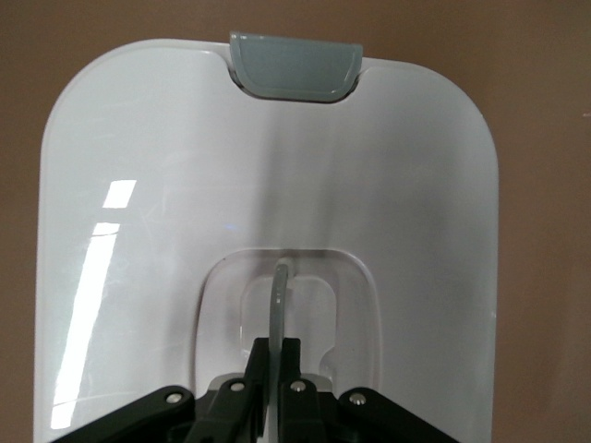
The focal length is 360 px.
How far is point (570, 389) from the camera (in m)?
0.40
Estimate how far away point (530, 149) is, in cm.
37.8
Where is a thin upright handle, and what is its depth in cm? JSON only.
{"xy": [277, 295], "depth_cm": 17.6}
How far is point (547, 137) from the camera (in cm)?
38.1
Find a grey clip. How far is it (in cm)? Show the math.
Location: (295, 68)
Edges: (231, 63), (357, 76)
Size in pixels = sqrt((357 - 231)^2 + (76 - 63)^2) = 127 px
Real size ≈ 6.5 cm
Distance from the camera = focal length * real size / size in pixels = 360 * 6.5 / 127 = 18.4 cm
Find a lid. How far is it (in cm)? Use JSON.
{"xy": [388, 185], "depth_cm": 19.9}
